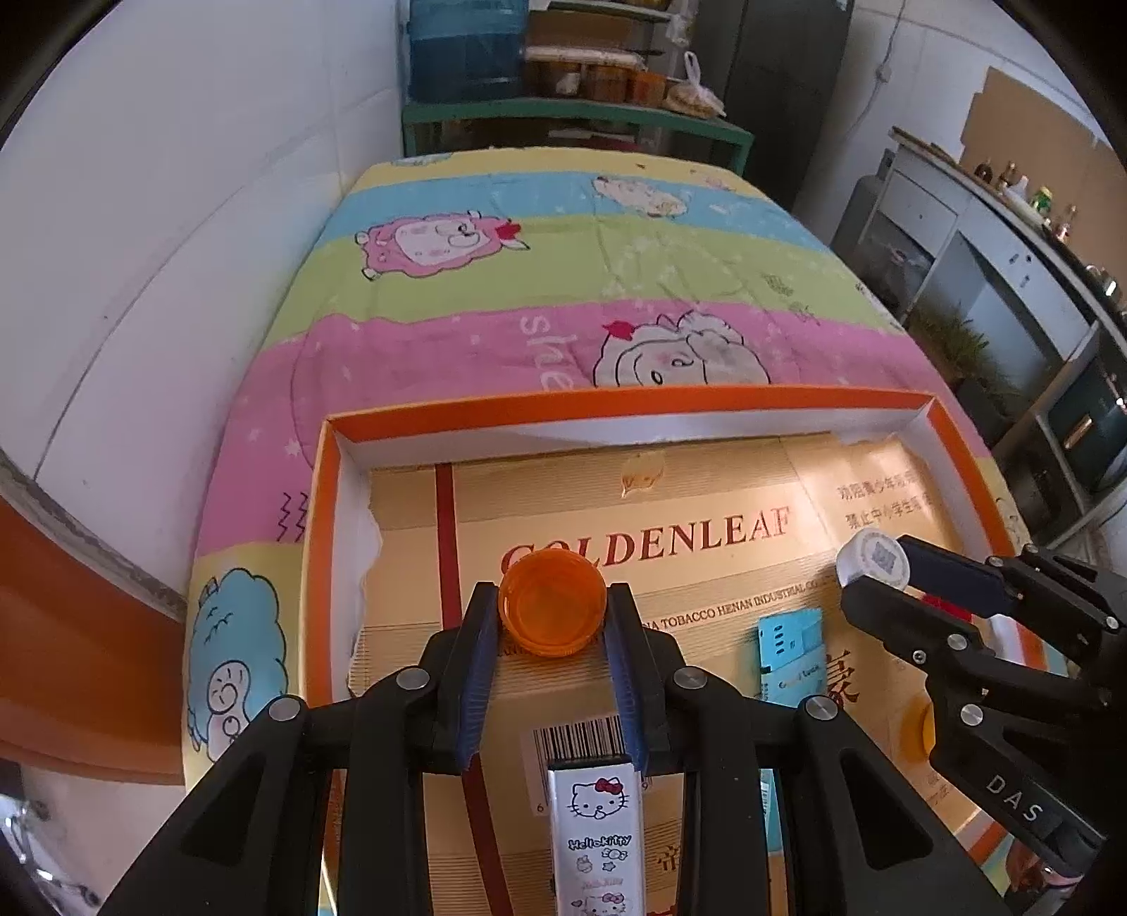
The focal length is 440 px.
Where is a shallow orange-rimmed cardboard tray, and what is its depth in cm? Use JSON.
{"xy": [319, 536], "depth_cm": 11.3}
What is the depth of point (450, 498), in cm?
15.3
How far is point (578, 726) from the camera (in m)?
0.112
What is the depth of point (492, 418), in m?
0.145
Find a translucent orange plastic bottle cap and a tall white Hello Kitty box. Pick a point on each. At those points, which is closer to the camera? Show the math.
Translucent orange plastic bottle cap: at (551, 611), depth: about 12.0 cm
Tall white Hello Kitty box: at (597, 832), depth: about 8.6 cm
Depths: 8.6 < 12.0
Closer: tall white Hello Kitty box
